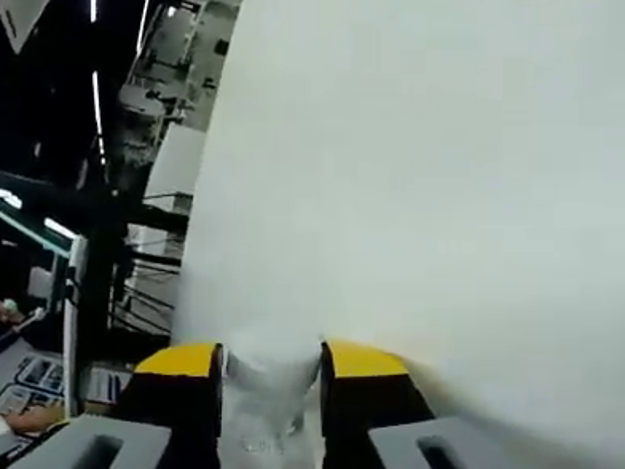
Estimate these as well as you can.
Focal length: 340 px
Query: Tell me the distance between the table near [487, 139] and the surface at [351, 289]. (Unit: cm) Tell me briefly.
Result: It's about 7.6 cm.
Query: In terms of distance from the camera, does the surface at [501, 115] exceed the surface at [310, 149]? (Y/N)
Result: N
Query: How much farther away does the surface at [351, 289] sit than the table near [487, 139]? (Unit: cm) Tell me briefly.
Result: Approximately 4.5 cm.
Query: what is distance of the surface at [388, 356] to the camera
(Unit: cm) Tell me briefly.
Result: 10.4 cm, roughly.
Query: please estimate depth for the surface at [544, 106]
(Unit: cm) Tell me briefly.
Result: Roughly 7.0 cm.
